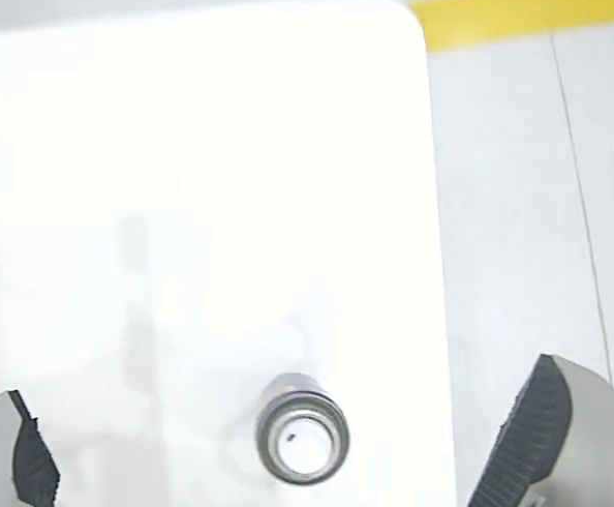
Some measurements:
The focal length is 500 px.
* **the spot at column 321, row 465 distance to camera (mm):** 200
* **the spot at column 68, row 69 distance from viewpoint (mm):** 321
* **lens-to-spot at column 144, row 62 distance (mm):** 325
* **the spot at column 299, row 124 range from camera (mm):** 325
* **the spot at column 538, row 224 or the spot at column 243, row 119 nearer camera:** spot at column 243, row 119
